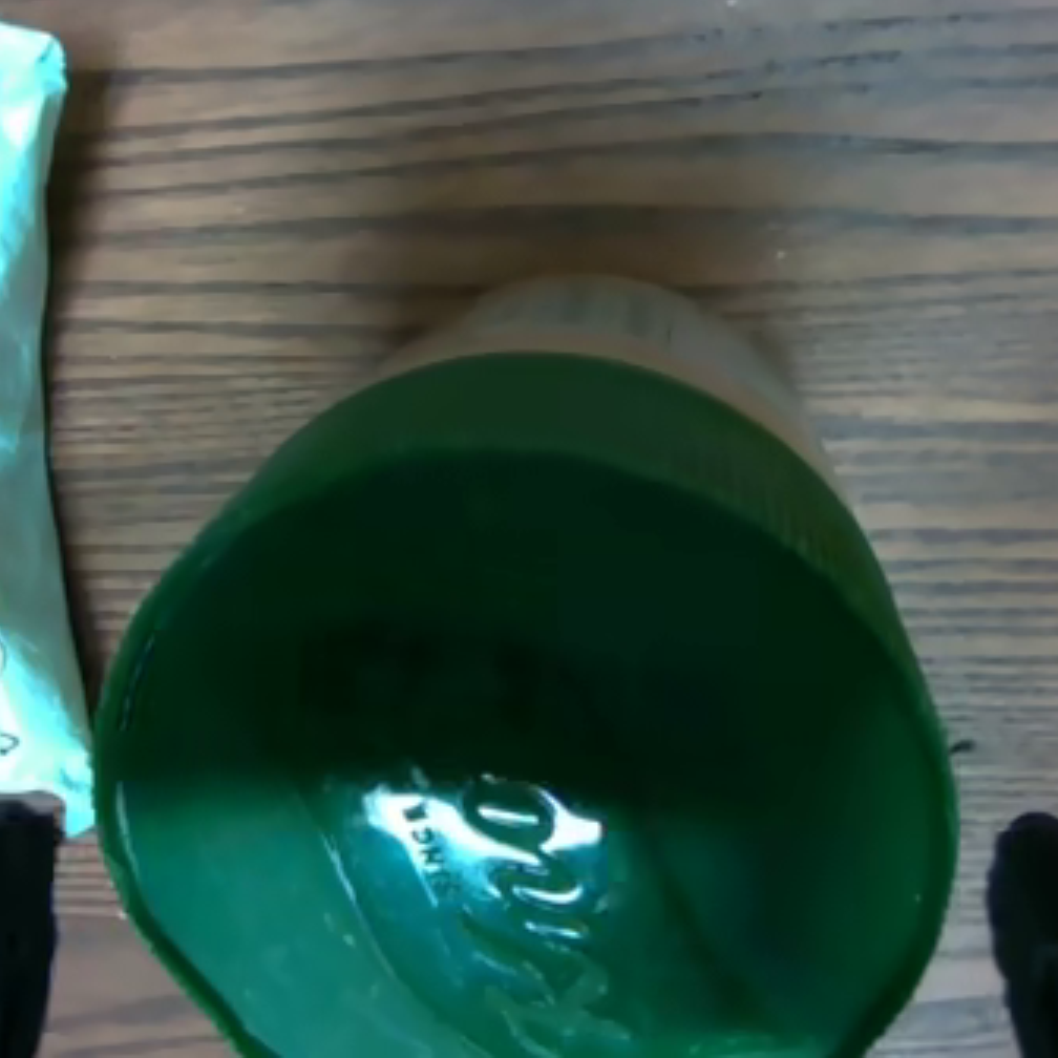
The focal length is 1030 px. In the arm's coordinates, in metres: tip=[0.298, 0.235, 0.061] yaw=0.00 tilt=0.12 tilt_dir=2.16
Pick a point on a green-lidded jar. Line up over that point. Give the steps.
Green-lidded jar: pixel (527, 801)
Where the gripper would land: (545, 860)
Offset right in the picture ≈ 0.000 m
Offset up in the picture ≈ 0.020 m
Picture right, in the arm's axes = (cos(yaw), sin(yaw)) = (cos(0.00), sin(0.00)) = (1.000, 0.000)
Picture up, in the arm's axes = (-sin(yaw), cos(yaw)) = (0.000, 1.000)
Move = offset right · picture right + offset up · picture up = 0.000 · (1.000, 0.000) + 0.020 · (0.000, 1.000) = (0.000, 0.020) m
Target = tip + move = (0.298, 0.235) + (0.000, 0.020) = (0.298, 0.255) m
Length of the move = √(0.000² + 0.020²) = 0.02000 m
Lined up to begin with (within 0.02 m)? 0.02000 ≥ 0.02, so no
